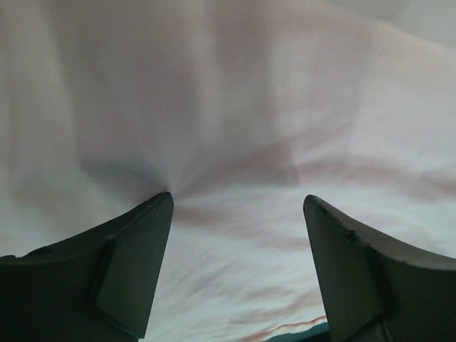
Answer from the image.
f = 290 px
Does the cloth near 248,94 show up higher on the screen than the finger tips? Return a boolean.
True
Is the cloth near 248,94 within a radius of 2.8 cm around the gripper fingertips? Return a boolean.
False
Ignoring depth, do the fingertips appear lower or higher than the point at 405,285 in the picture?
Higher
